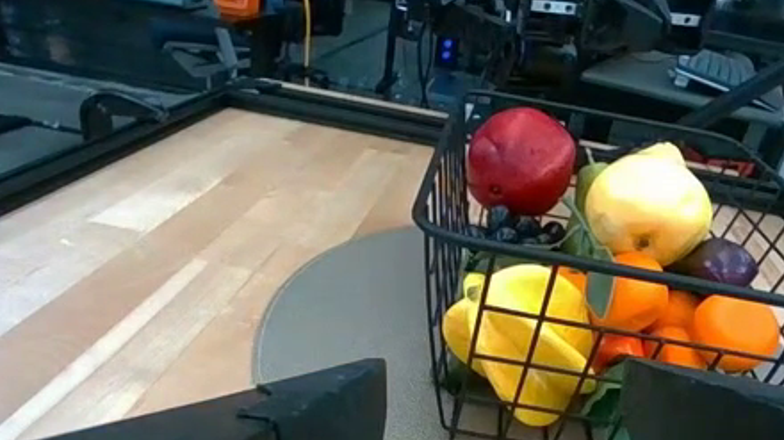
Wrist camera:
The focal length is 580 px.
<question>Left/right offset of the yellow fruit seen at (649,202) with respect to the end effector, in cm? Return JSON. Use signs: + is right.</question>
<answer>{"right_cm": 11}</answer>
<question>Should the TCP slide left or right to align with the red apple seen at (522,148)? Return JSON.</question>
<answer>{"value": "right"}</answer>
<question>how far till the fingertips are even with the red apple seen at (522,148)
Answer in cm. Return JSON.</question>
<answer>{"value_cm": 35}</answer>
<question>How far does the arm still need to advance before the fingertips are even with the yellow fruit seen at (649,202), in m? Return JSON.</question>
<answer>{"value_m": 0.25}</answer>
